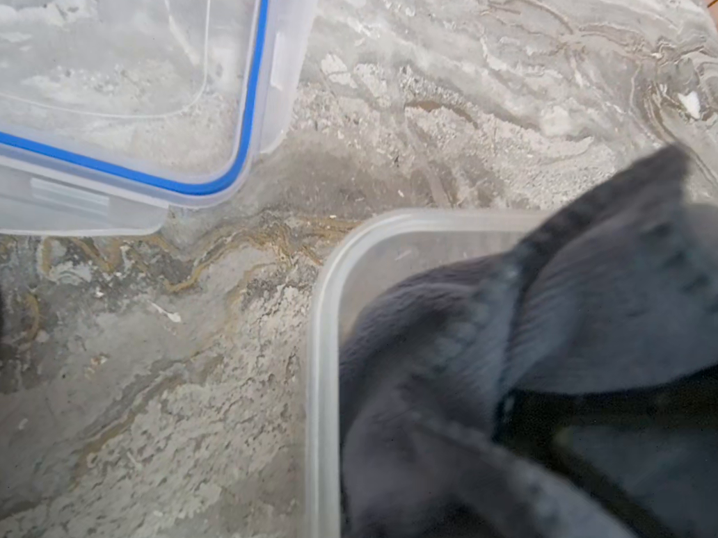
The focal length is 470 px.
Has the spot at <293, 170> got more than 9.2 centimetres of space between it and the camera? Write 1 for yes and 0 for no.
1
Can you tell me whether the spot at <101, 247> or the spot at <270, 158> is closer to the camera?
spot at <101, 247>
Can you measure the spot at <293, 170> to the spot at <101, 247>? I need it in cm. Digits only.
7.2
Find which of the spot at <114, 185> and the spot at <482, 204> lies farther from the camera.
spot at <482, 204>
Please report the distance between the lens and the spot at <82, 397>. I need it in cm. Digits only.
12.8
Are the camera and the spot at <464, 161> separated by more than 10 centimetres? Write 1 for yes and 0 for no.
1
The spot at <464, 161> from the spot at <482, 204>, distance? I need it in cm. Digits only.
2.0
